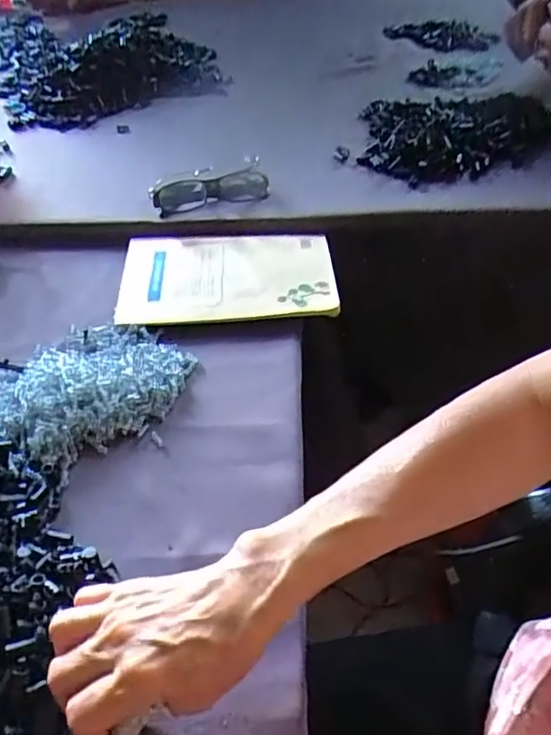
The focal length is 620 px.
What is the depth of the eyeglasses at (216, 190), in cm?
68.1
